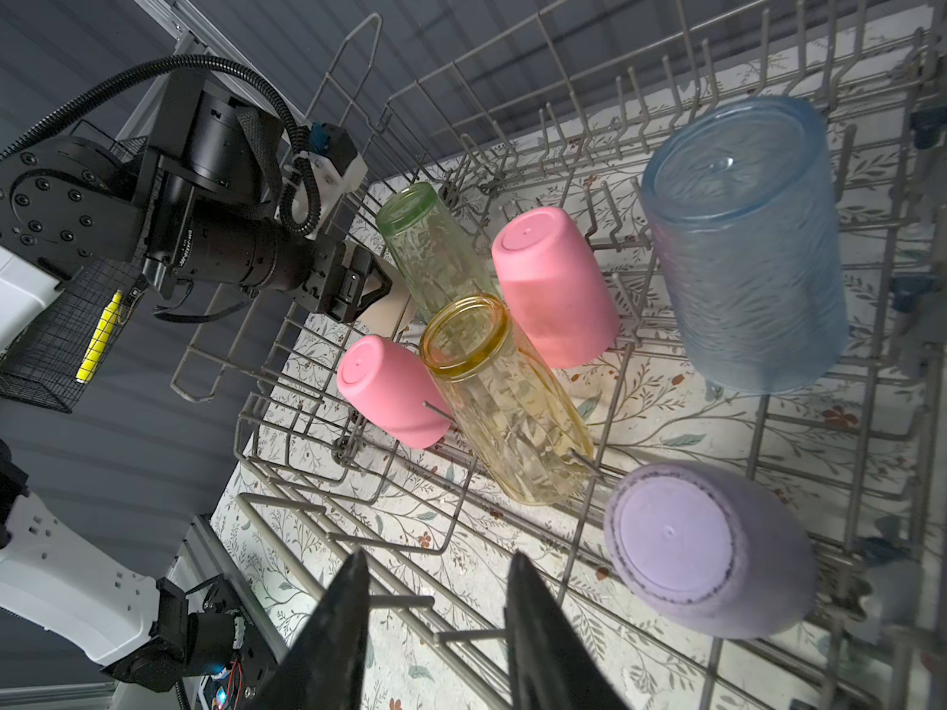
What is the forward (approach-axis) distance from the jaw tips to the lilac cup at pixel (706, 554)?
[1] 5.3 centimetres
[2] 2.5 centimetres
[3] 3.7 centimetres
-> 3
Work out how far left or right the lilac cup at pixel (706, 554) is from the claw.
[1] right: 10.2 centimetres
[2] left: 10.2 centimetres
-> 1
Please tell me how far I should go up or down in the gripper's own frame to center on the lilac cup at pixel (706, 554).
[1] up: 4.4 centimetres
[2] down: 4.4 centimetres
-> 2
